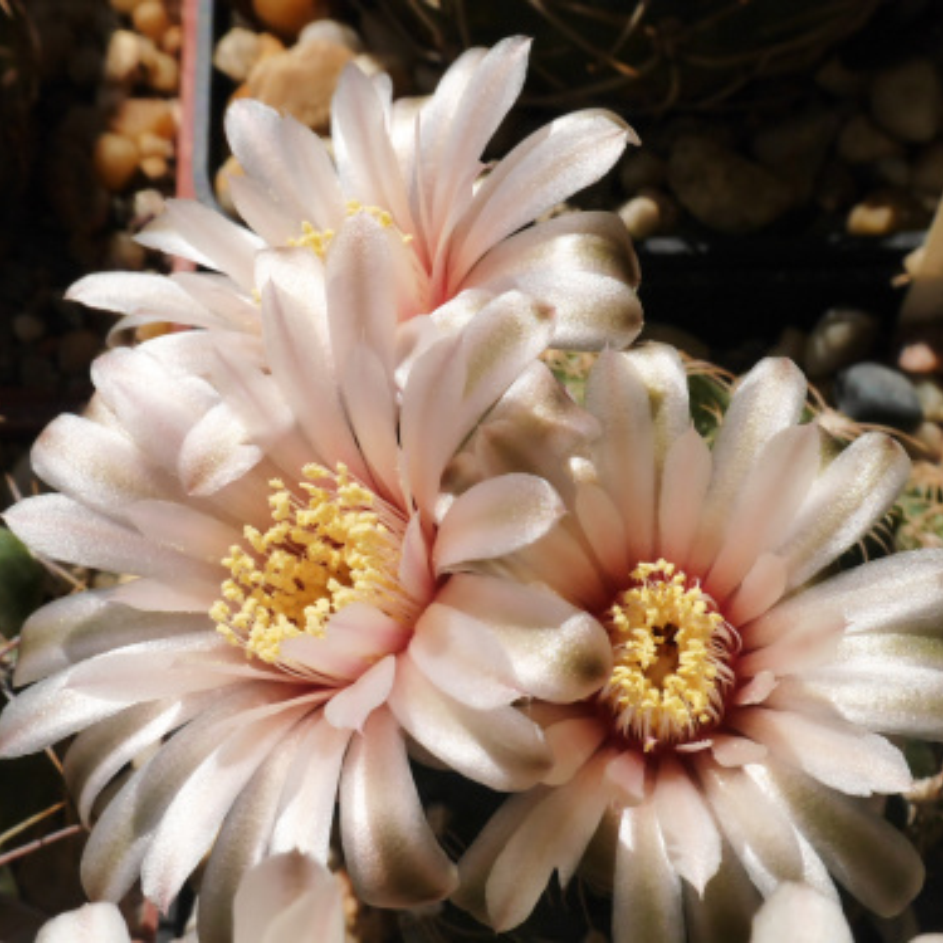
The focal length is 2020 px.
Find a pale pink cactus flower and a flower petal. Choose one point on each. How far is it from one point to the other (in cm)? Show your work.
Pale pink cactus flower: pixel (408, 204), depth ≈ 16.5 cm
Flower petal: pixel (624, 446), depth ≈ 15.2 cm
Gap across the image ≈ 2.6 cm
Depth gap = 16.5 - 15.2 = 1.3 cm
Straight-line distance = √(gap across the image² + depth gap²) = √(2.6² + 1.3²) = 2.9 cm
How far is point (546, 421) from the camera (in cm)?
14.5
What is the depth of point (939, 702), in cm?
14.5
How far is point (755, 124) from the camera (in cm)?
24.2
